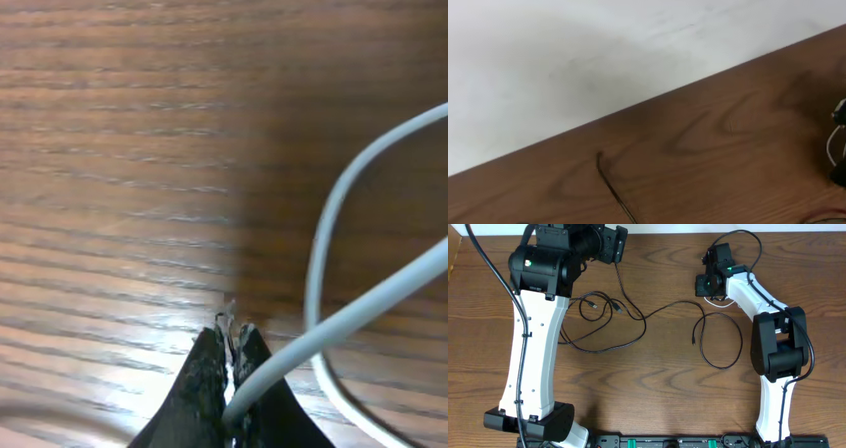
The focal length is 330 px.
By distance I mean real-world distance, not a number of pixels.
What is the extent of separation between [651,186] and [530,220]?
19.3cm

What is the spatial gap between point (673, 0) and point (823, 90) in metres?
0.317

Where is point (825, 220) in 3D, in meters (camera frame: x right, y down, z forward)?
(0.255, 0.155, 0.452)

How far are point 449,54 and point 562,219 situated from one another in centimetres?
27.6

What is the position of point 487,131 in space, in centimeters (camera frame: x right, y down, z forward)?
(-24.2, 2.9, 51.8)

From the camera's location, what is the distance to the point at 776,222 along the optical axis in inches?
18.13

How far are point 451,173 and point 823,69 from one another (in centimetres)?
67.5

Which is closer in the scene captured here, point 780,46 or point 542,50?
point 542,50

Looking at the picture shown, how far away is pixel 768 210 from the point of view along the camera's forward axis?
471mm

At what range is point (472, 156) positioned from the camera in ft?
1.818

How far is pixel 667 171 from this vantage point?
0.525m

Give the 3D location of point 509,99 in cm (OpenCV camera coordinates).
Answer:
(-19.3, -1.8, 48.0)

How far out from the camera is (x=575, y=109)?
55.1 centimetres

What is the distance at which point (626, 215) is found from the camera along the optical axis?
498mm

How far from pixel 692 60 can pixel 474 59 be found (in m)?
0.318

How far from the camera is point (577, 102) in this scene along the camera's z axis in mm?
539

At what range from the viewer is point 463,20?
0.363 meters

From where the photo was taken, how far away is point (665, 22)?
1.523ft

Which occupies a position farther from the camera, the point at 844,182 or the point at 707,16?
the point at 707,16

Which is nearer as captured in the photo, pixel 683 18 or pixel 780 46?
pixel 683 18

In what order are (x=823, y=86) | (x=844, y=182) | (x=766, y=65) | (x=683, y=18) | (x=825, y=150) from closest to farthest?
1. (x=844, y=182)
2. (x=683, y=18)
3. (x=825, y=150)
4. (x=823, y=86)
5. (x=766, y=65)

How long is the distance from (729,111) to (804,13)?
0.699 feet

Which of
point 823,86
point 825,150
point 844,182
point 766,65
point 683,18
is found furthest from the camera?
point 766,65
